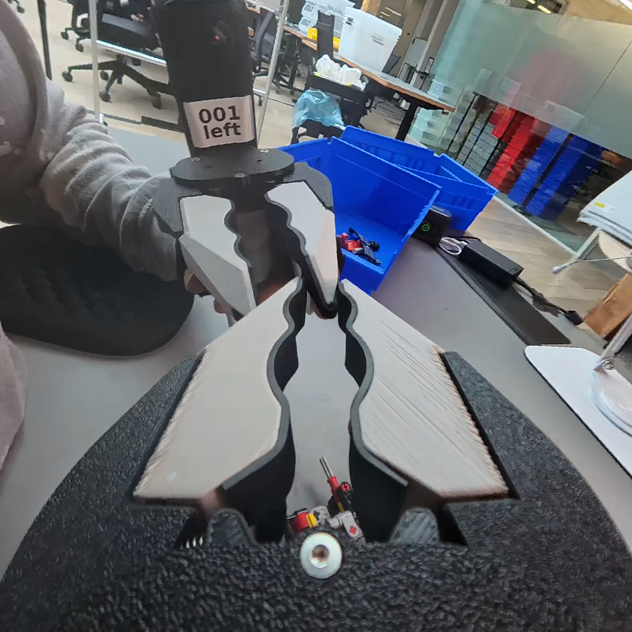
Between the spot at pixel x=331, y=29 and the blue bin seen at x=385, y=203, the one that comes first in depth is the blue bin seen at x=385, y=203.
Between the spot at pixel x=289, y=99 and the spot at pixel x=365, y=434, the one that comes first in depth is the spot at pixel x=365, y=434.
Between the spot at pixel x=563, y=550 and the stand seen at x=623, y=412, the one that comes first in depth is the spot at pixel x=563, y=550.
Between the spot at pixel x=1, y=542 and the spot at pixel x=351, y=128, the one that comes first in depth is the spot at pixel x=1, y=542.
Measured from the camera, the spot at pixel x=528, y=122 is 441.7 cm away.
